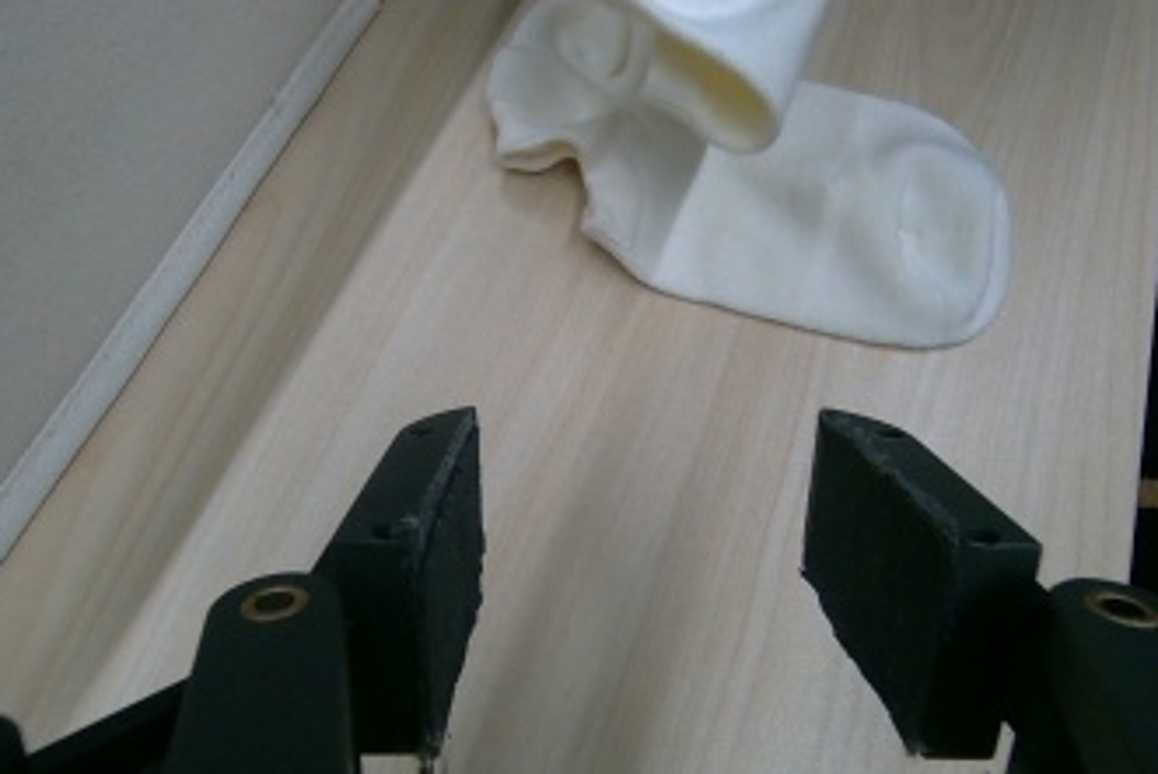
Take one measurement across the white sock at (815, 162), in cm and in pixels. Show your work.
Actual size ~ 14.7 cm
Edge pixels: (492, 82), (1004, 210)
Size in pixels = sqrt((1004 - 492)**2 + (210 - 82)**2) = 528 px
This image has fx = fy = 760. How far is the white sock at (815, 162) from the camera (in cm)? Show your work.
Depth = focal length * actual size / size in pixels = 760 * 14.7 / 528 = 21.2 cm
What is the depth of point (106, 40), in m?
0.151
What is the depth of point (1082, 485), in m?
0.187
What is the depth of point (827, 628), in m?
0.172
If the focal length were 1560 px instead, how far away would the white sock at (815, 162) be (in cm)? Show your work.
Depth = focal length * actual size / size in pixels = 1560 * 14.7 / 528 = 43.4 cm
